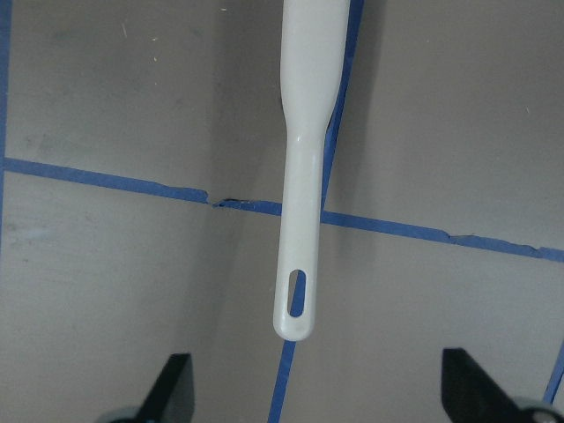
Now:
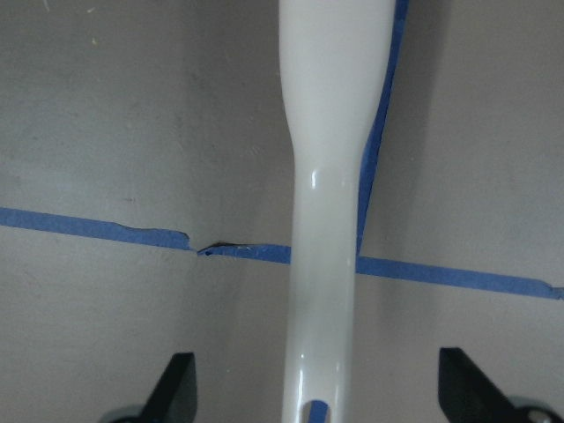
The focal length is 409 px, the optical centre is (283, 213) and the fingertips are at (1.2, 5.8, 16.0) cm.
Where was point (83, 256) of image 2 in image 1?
[131, 206]
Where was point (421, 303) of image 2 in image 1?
[365, 245]
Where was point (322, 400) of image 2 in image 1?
[303, 270]
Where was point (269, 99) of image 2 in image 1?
[267, 102]
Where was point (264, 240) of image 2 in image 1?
[259, 197]
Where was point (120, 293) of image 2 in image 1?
[156, 235]
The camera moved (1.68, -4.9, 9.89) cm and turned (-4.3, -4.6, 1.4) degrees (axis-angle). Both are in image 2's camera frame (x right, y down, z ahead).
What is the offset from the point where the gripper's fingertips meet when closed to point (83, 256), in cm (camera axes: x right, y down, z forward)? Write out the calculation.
Same point in image 1: (131, 206)
Lens distortion: small
Without the rotation = (131, 206) rotated by (4.3, 4.6, -1.4) degrees = (166, 179)
Disparity in x = 166 − 83 = 83 px
Pixels from centre = 166 − 283 = -117 px
Depth = (focal length × move right − pixels from centre × move ahead) ÷ disparity = (409 × 1.68 − (-117) × 9.89) ÷ 83 = (687.12 − (-1157.13)) ÷ 83 = 1844.25 ÷ 83 = 22.2 cm
Right of the camera = (x − centre x) × depth ÷ focal length = (83 − 283) × 22.2 ÷ 409 = -10.9 cm
Down from the camera = (y − centre y) × depth ÷ focal length = (256 − 213) × 22.2 ÷ 409 = 2.3 cm
From the fingertips = (right, down, depth) − fingertips = (-10.9, 2.3, 22.2) − (1.2, 5.8, 16.0) = (-12.1, -3.5, 6.2) cm
Between the fingers? no
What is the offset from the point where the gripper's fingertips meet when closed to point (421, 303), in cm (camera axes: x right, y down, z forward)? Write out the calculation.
Same point in image 1: (365, 245)
Lens distortion: small
Without the rotation = (365, 245) rotated by (4.3, 4.6, -1.4) degrees = (400, 212)
Disparity in y = 212 − 303 = -91 px
Pixels from centre = 212 − 213 = -1 px
Depth = (focal length × move down − pixels from centre × move ahead) ÷ disparity = (409 × (-4.9) − (-1) × 9.89) ÷ (-91) = (-2004.1 − (-9.89)) ÷ (-91) = -1994.21 ÷ (-91) = 21.9 cm
Right of the camera = (x − centre x) × depth ÷ focal length = (421 − 283) × 21.9 ÷ 409 = 7.4 cm
Down from the camera = (y − centre y) × depth ÷ focal length = (303 − 213) × 21.9 ÷ 409 = 4.8 cm
From the fingertips = (right, down, depth) − fingertips = (7.4, 4.8, 21.9) − (1.2, 5.8, 16.0) = (6.2, -1.0, 5.9) cm
Between the fingers? no
